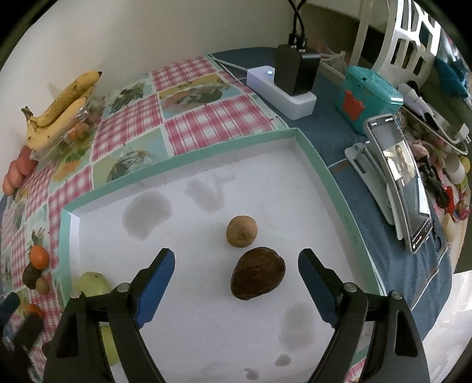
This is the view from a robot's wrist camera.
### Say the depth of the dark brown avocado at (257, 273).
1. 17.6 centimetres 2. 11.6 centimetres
2.

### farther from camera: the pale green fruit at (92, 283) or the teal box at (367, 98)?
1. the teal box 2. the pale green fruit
1.

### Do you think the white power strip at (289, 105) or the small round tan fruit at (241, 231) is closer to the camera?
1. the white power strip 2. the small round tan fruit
2.

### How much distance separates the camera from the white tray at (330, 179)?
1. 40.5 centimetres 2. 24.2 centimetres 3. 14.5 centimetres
3.

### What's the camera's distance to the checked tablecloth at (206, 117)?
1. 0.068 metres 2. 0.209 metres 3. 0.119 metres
2.

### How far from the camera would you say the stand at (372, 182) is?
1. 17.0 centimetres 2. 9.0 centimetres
1.

